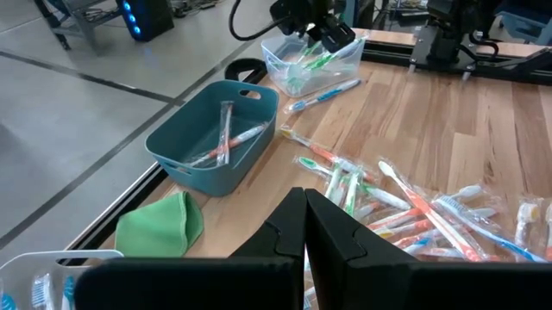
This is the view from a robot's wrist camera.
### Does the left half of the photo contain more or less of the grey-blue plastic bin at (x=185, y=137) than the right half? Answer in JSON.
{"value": "more"}

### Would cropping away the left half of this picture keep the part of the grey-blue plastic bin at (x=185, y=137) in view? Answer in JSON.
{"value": "no"}

